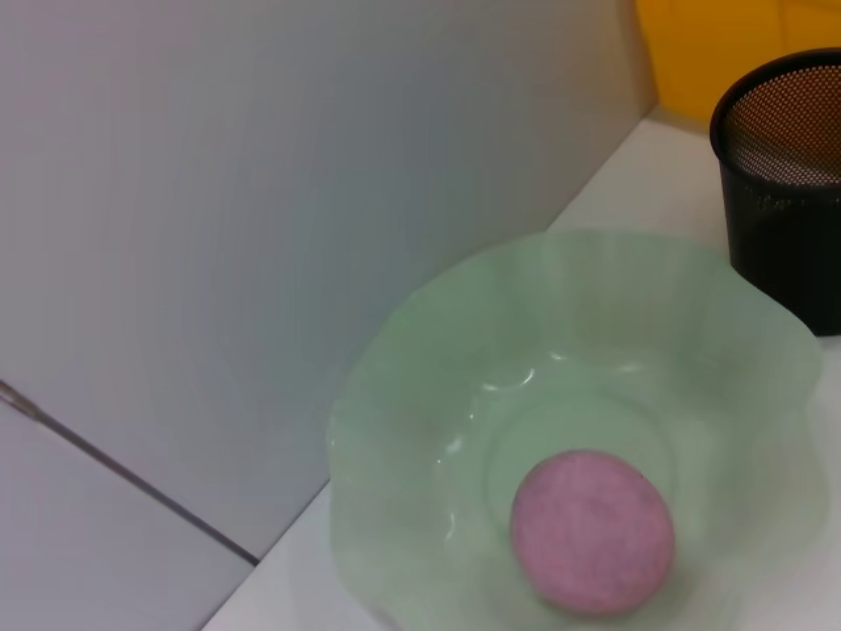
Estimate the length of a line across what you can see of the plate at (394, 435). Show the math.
Real size ≈ 21.1 cm
Opposite edges: (329, 430), (808, 430)
Size in the image = 808 − 329 = 479 px
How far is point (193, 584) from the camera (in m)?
0.402
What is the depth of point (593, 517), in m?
0.311
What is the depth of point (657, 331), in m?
0.393
